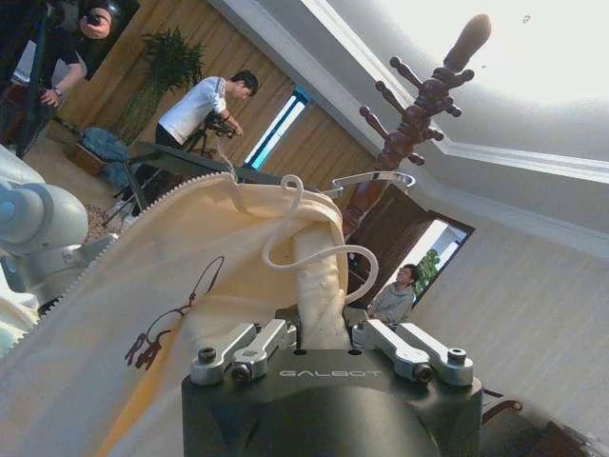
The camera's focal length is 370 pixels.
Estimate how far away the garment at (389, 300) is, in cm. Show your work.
Actual span: about 36.8 cm
Edges: (377, 294), (409, 310)
Span in pixels = sqrt((409 - 377)^2 + (310 - 294)^2) = 36 px
Depth = focal length * actual span / span in pixels = 370 * 36.8 / 36 = 378.2 cm
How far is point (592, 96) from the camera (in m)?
2.209
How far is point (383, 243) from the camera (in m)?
5.263
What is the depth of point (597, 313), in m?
3.152
